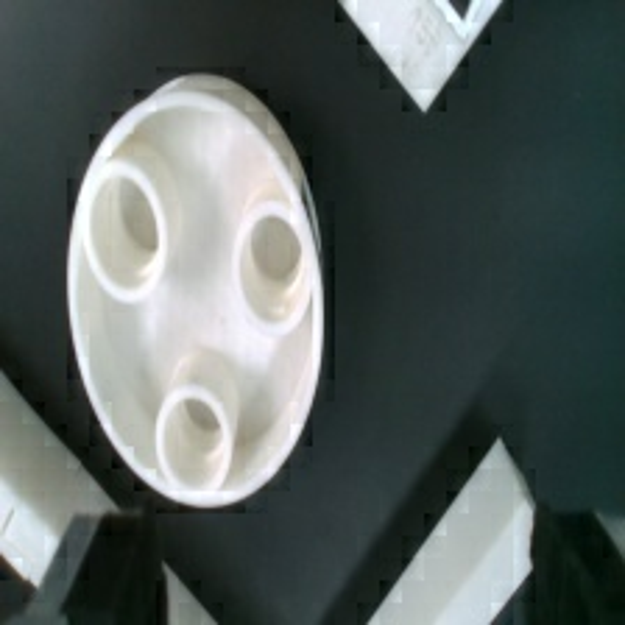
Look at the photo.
Determine the distance from the seat at (196, 294) to the spot at (475, 101). In centimetres, please.
About 13.0 cm
distance camera the spot at (428, 405)
In centimetres, please.
About 22.3 cm
Estimate depth: the seat at (196, 294). In centimetres, please.
About 19.6 cm
Looking at this photo, is the spot at (475, 101) farther from the camera than the spot at (258, 548)? True or false?
False
